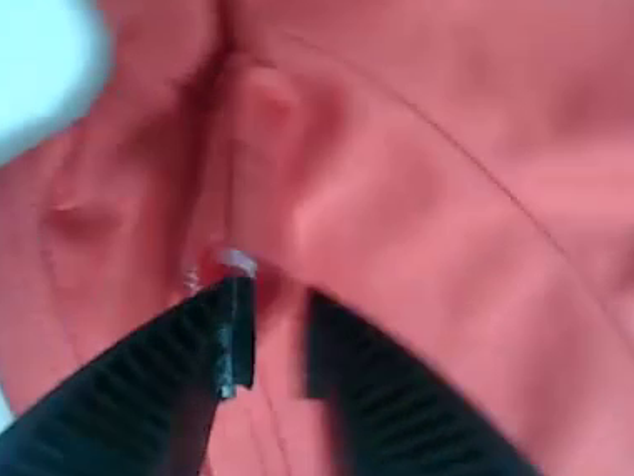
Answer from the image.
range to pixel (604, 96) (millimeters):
160
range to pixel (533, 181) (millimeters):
161
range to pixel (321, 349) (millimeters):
116
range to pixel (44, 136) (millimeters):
142
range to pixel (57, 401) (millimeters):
98
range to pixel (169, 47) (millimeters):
141
